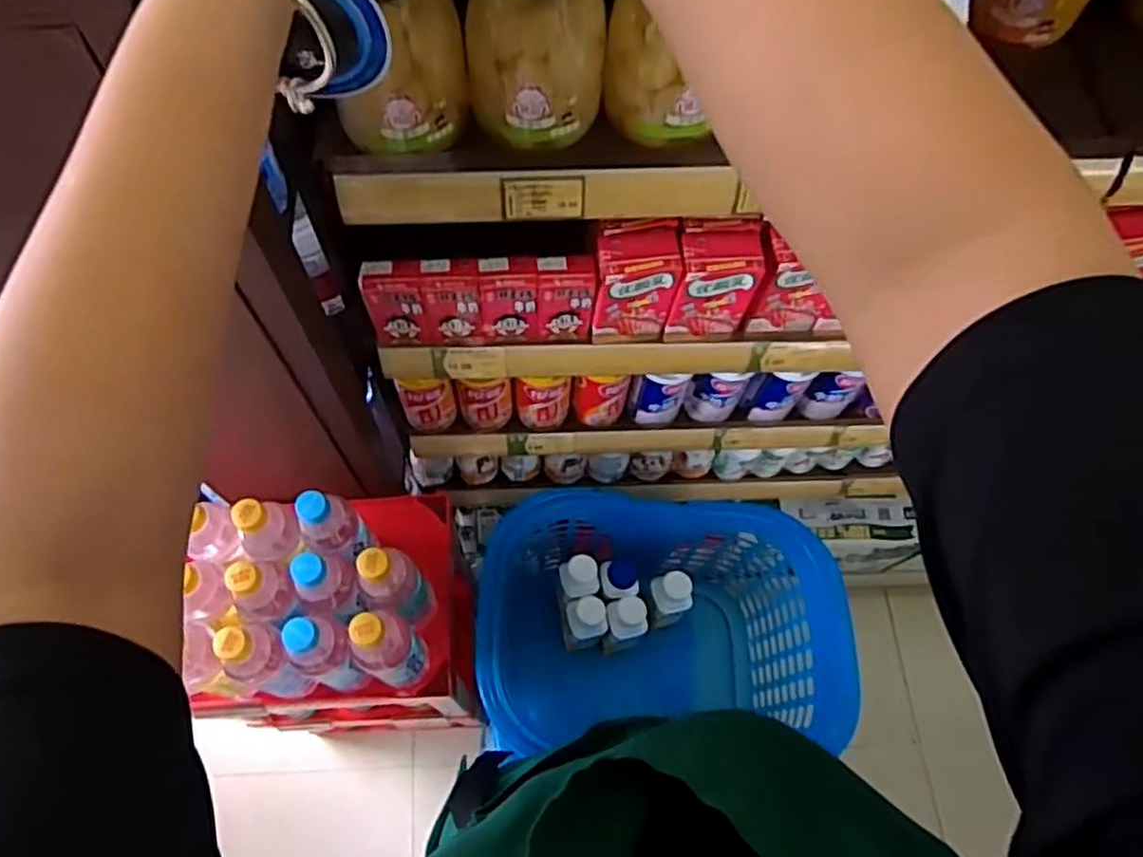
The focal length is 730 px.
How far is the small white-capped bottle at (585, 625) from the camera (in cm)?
100.5
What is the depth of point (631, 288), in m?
0.630
